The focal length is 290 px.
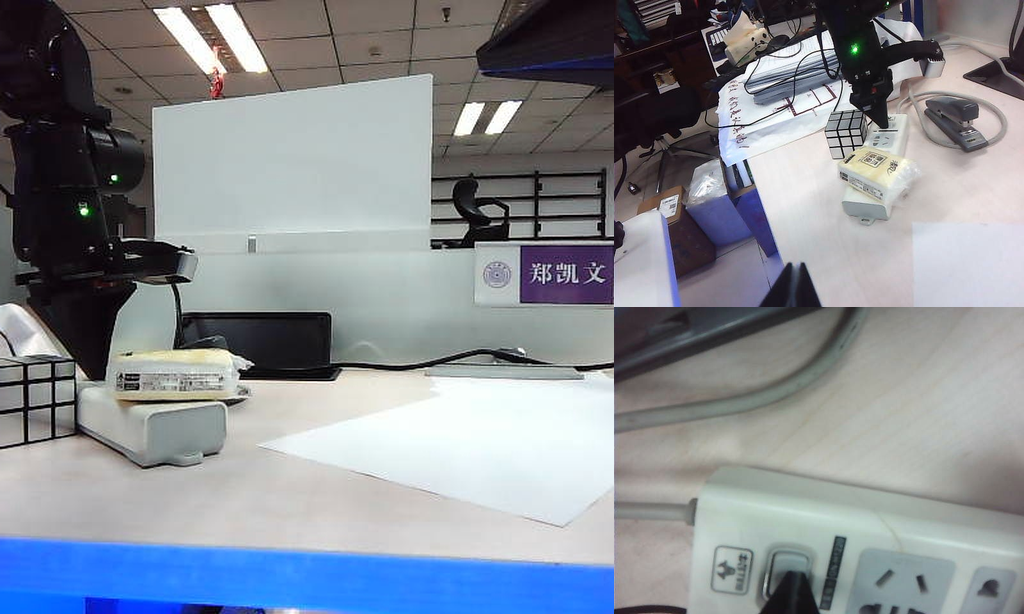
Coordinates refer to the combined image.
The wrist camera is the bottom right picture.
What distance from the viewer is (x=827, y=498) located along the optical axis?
0.097 m

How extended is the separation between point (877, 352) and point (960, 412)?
1.65 inches

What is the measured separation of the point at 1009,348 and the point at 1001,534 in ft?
0.229

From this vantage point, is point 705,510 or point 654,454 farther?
point 654,454

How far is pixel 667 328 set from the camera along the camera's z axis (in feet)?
0.292

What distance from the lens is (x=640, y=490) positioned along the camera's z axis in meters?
0.119

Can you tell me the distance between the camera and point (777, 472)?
0.120 metres

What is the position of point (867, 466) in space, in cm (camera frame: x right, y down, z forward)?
(1.8, 0.2, 12.2)

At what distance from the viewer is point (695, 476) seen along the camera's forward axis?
11.8 centimetres

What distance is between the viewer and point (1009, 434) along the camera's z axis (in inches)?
4.77

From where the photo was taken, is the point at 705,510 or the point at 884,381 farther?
the point at 884,381

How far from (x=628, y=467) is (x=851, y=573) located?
0.095 metres

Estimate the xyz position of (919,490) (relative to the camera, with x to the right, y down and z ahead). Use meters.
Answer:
(0.041, 0.013, 0.126)

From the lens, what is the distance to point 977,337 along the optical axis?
4.30 inches

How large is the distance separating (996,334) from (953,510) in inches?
2.68

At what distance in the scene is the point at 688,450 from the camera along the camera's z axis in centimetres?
11.5
